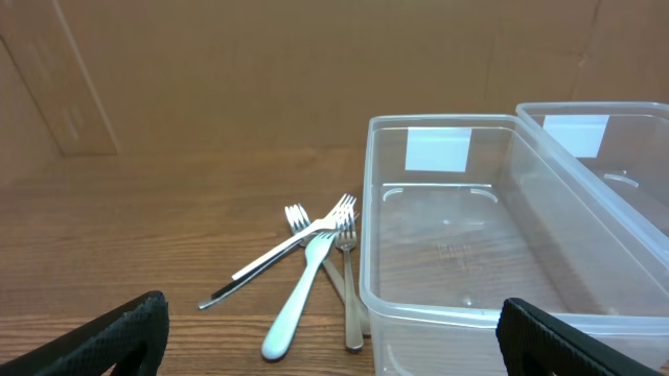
How far off is the white plastic fork @ (332,219) from the hand's fingertips? Reply in plain English.
Answer:
I'd put it at 317 mm.
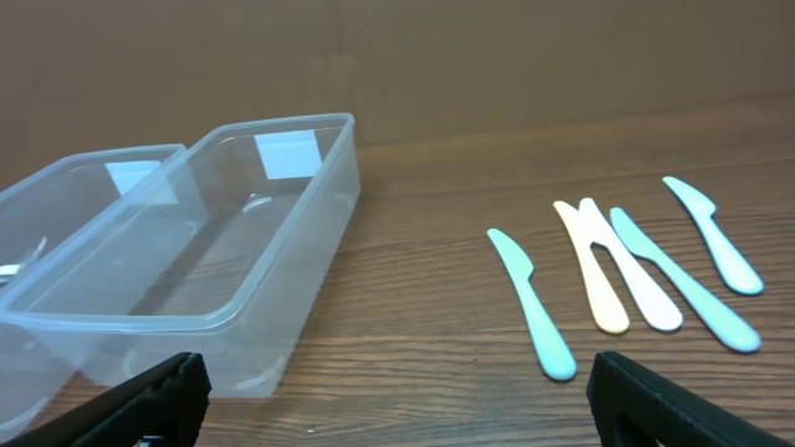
How far off is the pale blue handle @ (559,364) from the hand's fingertips? Reply in plain English.
Answer:
I'd put it at 215 mm.
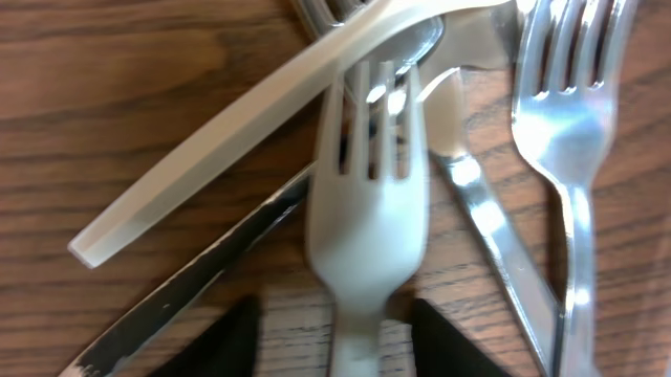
How far off is the white utensil @ (241,126) from the hand's fingertips? Reply in plain English.
Answer:
I'd put it at 55 mm.
